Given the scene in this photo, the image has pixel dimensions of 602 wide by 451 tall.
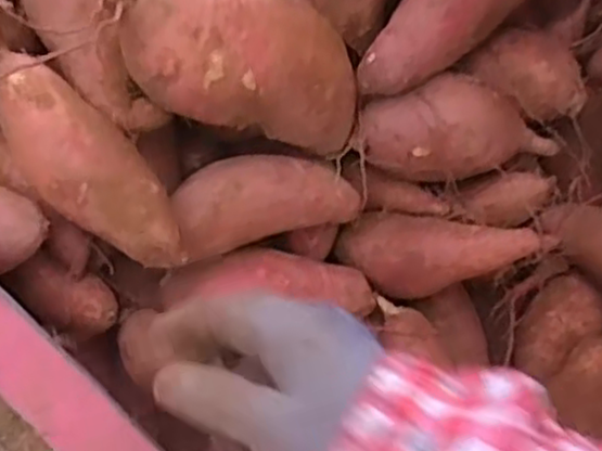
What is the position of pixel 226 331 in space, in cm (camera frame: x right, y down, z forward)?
(-3.3, 4.7, 34.9)

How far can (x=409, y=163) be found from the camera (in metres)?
0.53

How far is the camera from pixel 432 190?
1.828 ft

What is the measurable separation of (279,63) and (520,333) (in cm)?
26.6

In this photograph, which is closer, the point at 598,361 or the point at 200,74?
the point at 200,74

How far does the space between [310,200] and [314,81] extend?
0.08m

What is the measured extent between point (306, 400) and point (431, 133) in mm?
252

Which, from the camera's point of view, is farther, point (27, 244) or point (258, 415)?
point (27, 244)

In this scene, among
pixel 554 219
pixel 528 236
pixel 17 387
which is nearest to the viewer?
pixel 17 387

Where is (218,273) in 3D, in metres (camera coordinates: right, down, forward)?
(-0.054, 0.032, 0.514)

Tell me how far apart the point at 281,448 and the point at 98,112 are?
0.25m

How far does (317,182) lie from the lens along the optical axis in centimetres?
51.2

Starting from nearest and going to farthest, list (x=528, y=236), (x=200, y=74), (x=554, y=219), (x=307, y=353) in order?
(x=307, y=353), (x=200, y=74), (x=528, y=236), (x=554, y=219)

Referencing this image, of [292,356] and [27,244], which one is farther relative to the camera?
[27,244]

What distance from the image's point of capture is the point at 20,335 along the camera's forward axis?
0.38m

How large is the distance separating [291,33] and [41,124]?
15.1cm

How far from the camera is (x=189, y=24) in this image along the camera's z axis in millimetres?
438

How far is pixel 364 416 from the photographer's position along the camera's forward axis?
305 mm

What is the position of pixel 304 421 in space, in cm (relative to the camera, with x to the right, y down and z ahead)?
(0.1, 7.9, 31.6)

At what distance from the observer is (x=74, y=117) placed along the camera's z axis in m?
0.45

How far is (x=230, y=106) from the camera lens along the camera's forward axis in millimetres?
459

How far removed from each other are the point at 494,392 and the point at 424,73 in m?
0.25

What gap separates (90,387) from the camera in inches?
14.86
